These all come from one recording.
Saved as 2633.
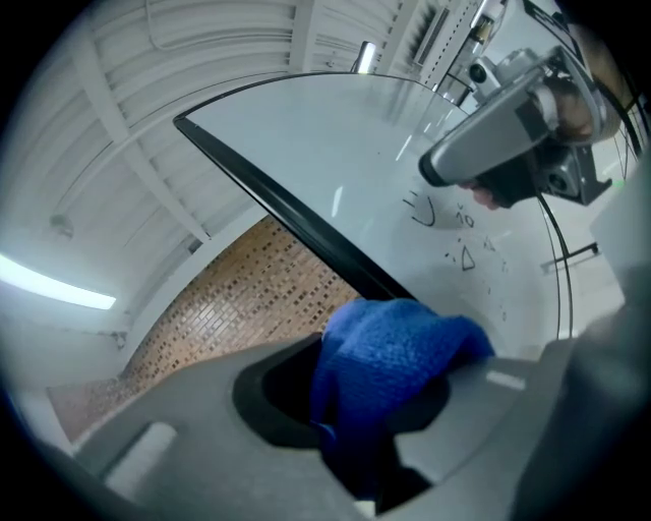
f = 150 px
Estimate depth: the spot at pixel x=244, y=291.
4.3 feet.
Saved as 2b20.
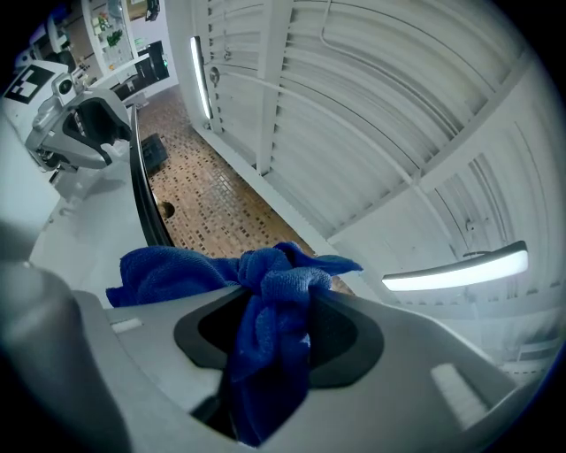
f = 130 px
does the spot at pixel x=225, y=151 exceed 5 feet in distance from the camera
Yes.
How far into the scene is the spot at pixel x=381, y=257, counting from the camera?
4.6 feet.
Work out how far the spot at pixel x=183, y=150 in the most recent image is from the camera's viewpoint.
7.3 feet.
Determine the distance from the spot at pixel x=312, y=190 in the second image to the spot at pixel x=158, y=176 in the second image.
9.1 feet.
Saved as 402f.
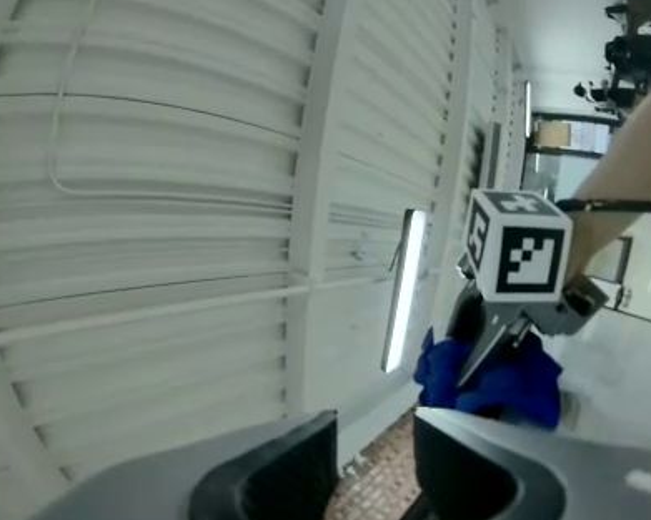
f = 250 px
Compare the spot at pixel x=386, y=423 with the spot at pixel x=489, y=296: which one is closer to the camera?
The spot at pixel x=489, y=296.
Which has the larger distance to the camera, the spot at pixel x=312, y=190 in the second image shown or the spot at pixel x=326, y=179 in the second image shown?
The spot at pixel x=312, y=190 in the second image shown.
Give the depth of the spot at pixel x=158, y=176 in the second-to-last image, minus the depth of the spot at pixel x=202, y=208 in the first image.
2.2 feet.
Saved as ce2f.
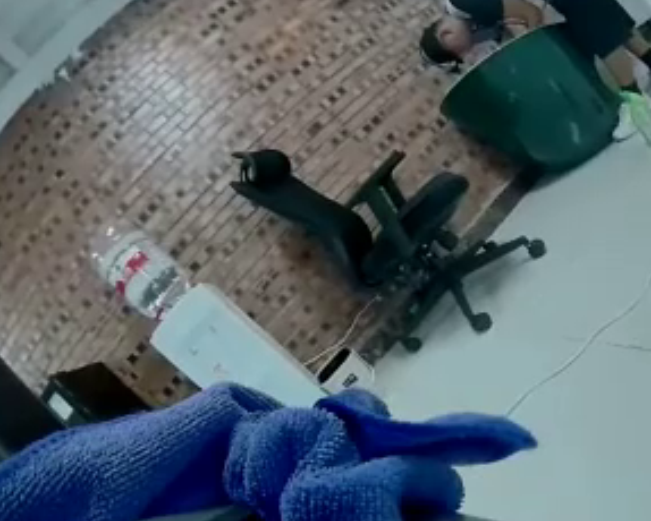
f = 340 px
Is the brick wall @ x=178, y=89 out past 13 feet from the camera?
No.
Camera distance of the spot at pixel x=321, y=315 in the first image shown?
4.7 feet.
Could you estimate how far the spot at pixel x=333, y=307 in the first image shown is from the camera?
4.8 feet.
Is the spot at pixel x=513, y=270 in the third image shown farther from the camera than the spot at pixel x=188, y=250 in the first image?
No.
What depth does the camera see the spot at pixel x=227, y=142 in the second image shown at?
7.5 feet.
